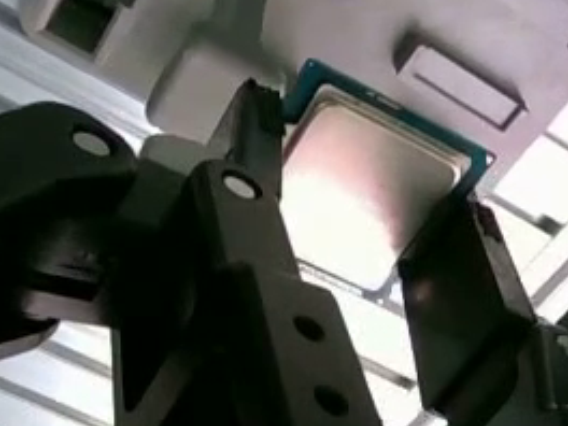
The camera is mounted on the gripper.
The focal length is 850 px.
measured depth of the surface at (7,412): 48.3 cm
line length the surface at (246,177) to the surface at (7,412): 41.5 cm
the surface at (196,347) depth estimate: 9.4 cm
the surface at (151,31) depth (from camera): 35.8 cm
